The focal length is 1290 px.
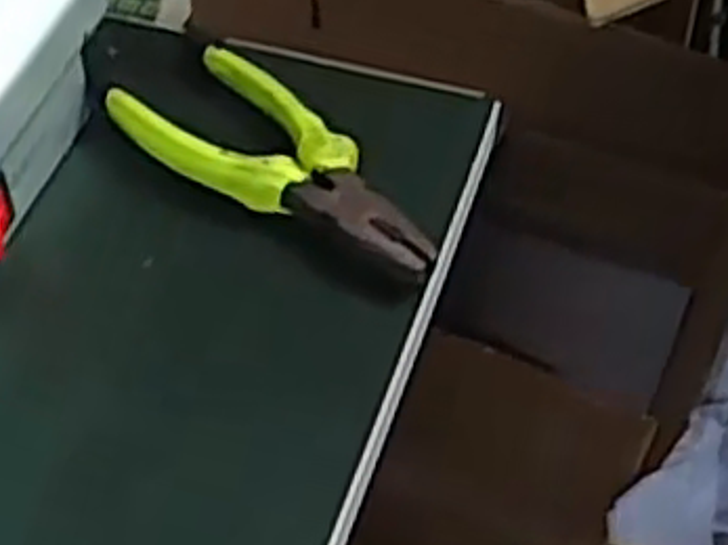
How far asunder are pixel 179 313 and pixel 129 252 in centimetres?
3.3

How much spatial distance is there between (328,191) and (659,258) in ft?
1.91

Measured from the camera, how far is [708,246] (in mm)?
937

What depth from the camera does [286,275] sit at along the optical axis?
464 mm

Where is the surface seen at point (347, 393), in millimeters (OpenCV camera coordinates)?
(-6, 41, 435)

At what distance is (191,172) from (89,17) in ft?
0.23

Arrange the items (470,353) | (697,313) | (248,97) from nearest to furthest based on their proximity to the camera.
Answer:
(248,97) < (470,353) < (697,313)

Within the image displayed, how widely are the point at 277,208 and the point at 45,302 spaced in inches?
3.61

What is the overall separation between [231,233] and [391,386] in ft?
0.29

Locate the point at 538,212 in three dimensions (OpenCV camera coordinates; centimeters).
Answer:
(13.9, -4.8, 104.2)

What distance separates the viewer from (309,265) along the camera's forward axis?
1.518ft

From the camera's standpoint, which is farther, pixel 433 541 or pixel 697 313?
pixel 697 313

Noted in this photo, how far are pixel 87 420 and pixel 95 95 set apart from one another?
142 mm

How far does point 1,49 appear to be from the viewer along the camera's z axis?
0.41 m

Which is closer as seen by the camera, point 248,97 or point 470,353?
point 248,97

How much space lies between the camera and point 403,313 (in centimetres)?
44.8

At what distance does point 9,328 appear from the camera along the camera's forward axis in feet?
1.49

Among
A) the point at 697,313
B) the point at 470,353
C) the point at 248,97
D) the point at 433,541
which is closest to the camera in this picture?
the point at 248,97

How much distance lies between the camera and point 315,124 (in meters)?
0.48

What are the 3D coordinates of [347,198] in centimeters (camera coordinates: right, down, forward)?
(-0.6, -2.7, 46.7)

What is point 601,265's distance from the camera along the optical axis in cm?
103.9

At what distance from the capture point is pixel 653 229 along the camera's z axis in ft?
3.23

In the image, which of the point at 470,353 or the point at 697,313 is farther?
the point at 697,313
